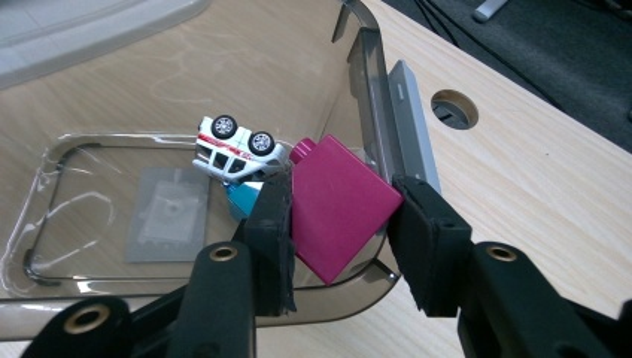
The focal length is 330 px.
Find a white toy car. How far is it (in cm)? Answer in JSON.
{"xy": [240, 155], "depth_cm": 21.4}
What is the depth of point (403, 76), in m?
0.169
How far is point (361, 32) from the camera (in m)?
0.158
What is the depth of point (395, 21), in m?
0.368
